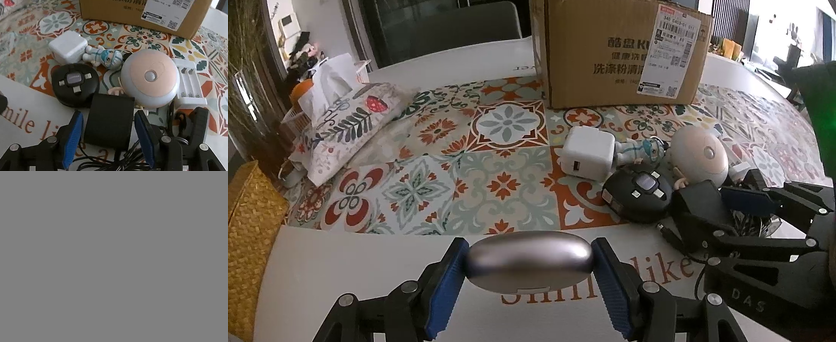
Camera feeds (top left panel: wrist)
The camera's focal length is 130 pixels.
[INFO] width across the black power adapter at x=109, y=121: 0.041 metres
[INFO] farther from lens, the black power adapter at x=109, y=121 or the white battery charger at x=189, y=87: the white battery charger
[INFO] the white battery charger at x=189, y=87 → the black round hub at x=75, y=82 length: 0.152 metres
